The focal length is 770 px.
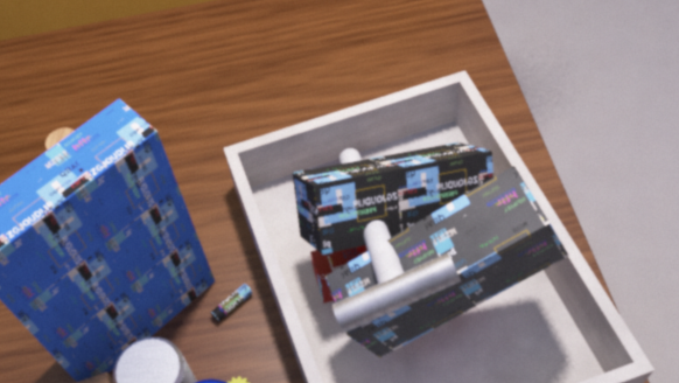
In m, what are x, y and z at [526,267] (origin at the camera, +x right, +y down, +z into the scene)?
(0.170, 0.070, 0.706)

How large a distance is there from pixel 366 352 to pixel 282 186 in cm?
23.8

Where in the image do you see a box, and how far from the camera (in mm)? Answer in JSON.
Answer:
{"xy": [89, 243], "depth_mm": 661}

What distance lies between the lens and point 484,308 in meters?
0.83

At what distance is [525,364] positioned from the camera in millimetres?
793

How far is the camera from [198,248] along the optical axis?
0.80 metres

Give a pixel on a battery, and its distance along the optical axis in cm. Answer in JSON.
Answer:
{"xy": [231, 303], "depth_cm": 83.6}

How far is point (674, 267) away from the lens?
1.65 metres

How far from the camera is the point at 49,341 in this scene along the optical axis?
0.70 metres

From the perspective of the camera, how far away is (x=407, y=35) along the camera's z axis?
3.515 feet

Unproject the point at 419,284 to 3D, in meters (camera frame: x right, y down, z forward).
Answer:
(0.068, 0.079, 0.655)

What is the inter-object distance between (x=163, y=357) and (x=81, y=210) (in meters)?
0.16

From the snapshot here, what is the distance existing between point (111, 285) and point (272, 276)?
16.1 centimetres

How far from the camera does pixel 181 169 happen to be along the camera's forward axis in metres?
0.96

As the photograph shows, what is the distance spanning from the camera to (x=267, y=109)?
1009mm
